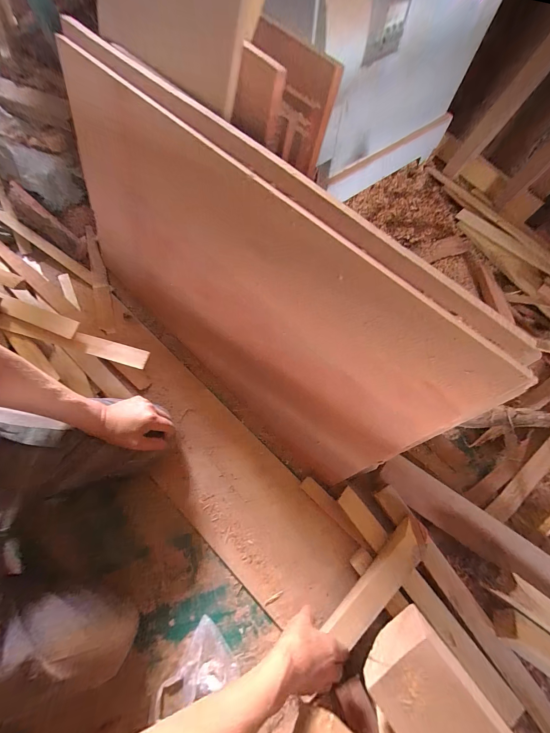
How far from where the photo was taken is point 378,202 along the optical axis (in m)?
0.895

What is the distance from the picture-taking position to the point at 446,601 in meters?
0.510

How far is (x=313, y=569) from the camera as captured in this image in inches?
22.52

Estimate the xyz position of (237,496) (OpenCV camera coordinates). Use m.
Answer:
(-0.085, 0.297, 0.620)

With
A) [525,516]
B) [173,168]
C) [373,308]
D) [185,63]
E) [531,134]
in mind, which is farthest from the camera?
[531,134]

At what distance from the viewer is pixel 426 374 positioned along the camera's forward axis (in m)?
0.349

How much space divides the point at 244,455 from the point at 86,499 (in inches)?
13.81

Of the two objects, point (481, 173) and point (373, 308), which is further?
point (481, 173)

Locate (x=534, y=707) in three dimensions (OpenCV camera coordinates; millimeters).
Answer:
(436, 573, 453)

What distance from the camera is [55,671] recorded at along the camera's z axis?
15.77 inches

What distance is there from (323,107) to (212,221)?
27.6 centimetres

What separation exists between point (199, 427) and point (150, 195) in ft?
1.758

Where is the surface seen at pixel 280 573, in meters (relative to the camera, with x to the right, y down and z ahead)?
(0.013, 0.435, 0.572)

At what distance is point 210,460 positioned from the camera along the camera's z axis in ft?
2.116

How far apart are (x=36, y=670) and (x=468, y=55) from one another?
65.21 inches

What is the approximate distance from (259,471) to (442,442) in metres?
0.442

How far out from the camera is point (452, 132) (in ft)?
2.927

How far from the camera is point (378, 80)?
0.623 m

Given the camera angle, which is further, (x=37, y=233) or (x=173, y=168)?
(x=37, y=233)

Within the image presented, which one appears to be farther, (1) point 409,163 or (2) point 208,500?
(1) point 409,163

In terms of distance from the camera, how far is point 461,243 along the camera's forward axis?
0.854m

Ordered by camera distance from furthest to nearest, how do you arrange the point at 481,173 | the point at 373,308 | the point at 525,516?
the point at 481,173, the point at 525,516, the point at 373,308

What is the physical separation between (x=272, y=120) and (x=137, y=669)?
1.025m
